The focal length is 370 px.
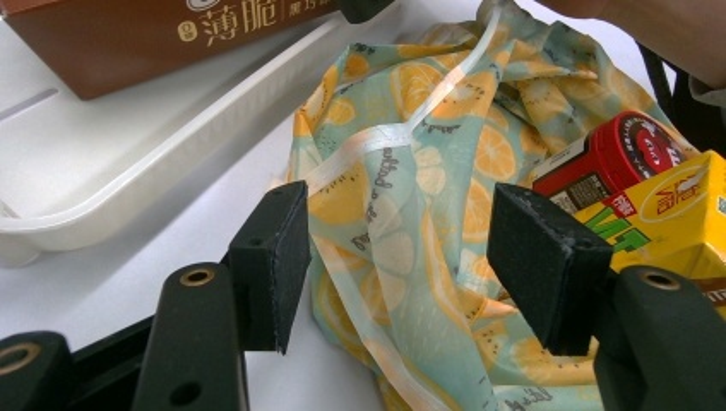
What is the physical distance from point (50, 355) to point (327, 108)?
0.165 metres

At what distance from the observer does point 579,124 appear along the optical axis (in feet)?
0.896

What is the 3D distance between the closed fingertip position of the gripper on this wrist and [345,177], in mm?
26

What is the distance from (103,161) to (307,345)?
0.123 meters

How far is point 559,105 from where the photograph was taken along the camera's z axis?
0.274 meters

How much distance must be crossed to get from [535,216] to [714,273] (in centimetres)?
10.1

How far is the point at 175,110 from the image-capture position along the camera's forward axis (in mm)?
188

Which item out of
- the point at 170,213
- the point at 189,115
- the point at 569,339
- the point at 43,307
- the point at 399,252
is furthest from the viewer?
the point at 189,115

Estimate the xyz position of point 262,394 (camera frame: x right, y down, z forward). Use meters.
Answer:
(-0.042, 0.079, 0.154)

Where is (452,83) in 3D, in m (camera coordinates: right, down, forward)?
(0.043, -0.059, 0.179)

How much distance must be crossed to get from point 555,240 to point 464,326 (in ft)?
0.159

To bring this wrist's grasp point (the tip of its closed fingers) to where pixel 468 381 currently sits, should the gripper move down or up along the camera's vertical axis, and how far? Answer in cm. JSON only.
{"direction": "down", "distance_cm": 4.9}

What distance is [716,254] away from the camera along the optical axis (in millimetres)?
127

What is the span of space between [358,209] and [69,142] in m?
0.136

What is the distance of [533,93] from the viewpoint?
277mm

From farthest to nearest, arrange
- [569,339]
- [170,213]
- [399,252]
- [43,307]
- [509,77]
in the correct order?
[509,77], [170,213], [43,307], [399,252], [569,339]

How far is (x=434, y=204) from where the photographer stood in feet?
0.436

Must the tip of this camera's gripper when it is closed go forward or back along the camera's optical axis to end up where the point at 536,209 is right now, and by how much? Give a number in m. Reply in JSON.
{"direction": "back", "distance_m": 0.026}

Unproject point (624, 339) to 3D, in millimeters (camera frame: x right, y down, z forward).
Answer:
(45, 23, 64)

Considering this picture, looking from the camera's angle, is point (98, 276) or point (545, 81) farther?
point (545, 81)

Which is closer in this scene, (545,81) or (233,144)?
(233,144)

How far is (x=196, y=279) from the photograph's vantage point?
0.226ft

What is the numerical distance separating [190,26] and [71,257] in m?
0.114

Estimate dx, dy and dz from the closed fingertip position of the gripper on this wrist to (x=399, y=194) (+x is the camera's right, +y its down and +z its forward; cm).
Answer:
(0.1, -0.5, 0.1)

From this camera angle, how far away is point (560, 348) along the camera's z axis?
0.076m

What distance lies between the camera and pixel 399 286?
11.1 cm

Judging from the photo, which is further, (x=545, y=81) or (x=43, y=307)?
(x=545, y=81)
